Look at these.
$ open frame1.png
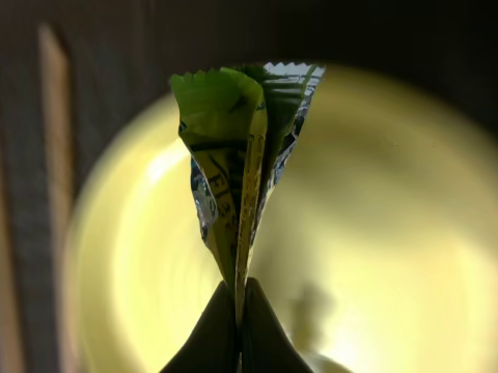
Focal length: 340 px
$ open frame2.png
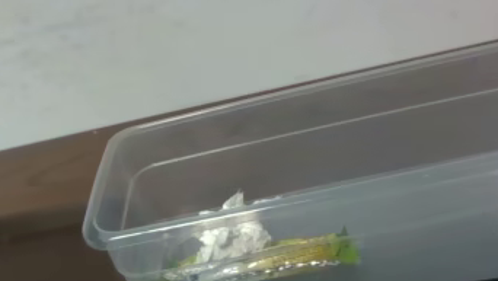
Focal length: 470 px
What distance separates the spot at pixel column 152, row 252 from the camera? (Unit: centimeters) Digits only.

24.2

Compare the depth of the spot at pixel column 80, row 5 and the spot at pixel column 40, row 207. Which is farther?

spot at pixel column 80, row 5

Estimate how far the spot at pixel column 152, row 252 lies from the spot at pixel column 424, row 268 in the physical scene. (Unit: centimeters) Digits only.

14.7

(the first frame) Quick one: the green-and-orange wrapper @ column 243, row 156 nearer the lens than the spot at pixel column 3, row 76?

yes

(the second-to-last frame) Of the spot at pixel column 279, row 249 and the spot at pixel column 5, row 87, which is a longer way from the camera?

spot at pixel column 5, row 87

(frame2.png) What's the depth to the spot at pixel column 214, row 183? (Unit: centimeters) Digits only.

36.3

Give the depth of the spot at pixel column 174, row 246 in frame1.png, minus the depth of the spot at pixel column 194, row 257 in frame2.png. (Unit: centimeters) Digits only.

-7.5

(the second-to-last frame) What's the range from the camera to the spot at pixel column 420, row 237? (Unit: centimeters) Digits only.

14.4

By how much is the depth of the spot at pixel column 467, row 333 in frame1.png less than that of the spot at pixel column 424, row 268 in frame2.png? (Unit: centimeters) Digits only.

12.3

